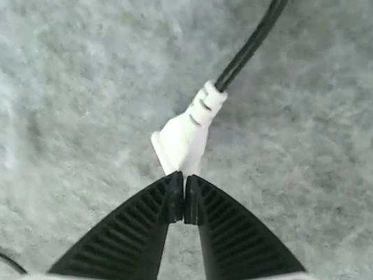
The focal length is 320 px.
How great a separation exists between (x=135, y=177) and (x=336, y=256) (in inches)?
4.72

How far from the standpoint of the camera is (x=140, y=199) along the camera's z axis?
4.23 inches

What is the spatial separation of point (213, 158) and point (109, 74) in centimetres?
5.6

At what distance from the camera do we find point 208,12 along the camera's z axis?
4.07 inches

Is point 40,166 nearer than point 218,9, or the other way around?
point 218,9

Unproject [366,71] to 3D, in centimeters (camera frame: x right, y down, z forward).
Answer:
(6.3, -2.4, 10.7)

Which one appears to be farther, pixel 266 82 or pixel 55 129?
pixel 55 129

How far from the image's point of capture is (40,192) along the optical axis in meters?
0.171

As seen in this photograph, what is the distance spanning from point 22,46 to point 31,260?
0.491 feet

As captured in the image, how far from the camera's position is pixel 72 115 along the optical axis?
0.138 meters

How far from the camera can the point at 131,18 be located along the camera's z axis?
4.26 inches

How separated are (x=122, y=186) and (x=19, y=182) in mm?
53

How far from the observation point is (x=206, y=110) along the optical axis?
0.120 m

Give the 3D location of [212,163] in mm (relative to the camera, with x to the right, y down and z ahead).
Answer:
(12, 11, 144)

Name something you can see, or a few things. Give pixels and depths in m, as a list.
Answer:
- white two-prong plug (186, 135): 0.124 m

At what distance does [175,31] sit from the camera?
109 millimetres

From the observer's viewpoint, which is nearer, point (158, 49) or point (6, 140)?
point (158, 49)

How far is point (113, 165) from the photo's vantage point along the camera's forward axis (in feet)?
0.500
